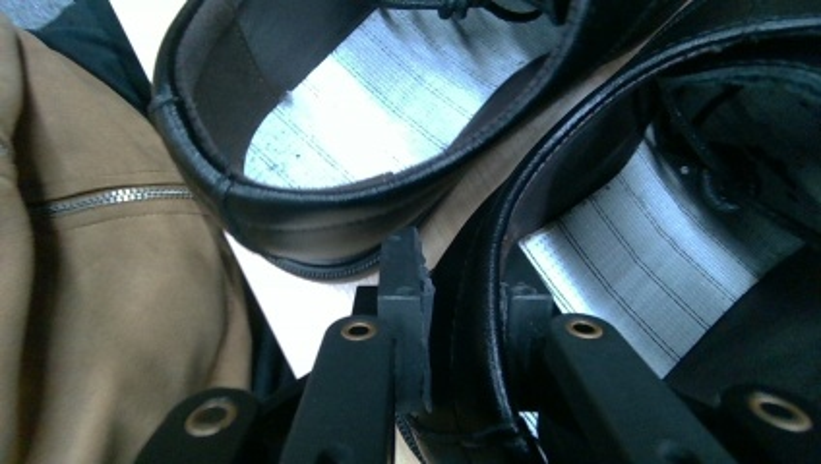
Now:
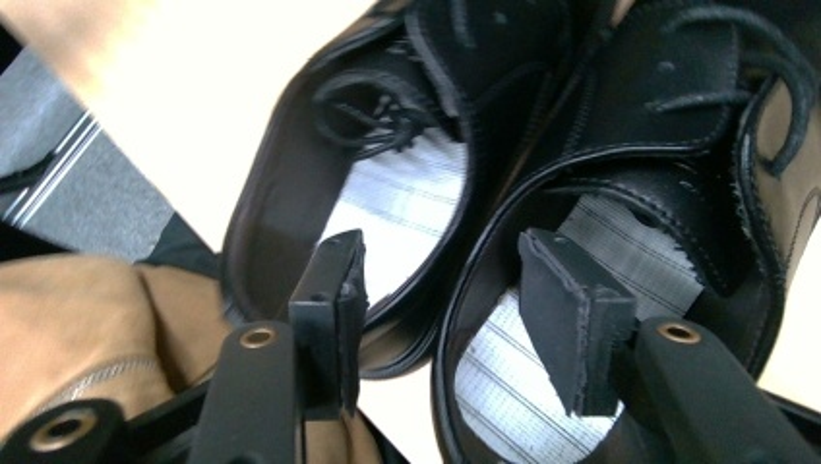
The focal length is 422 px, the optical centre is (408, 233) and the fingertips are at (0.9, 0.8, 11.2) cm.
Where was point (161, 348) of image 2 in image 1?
[21, 138]
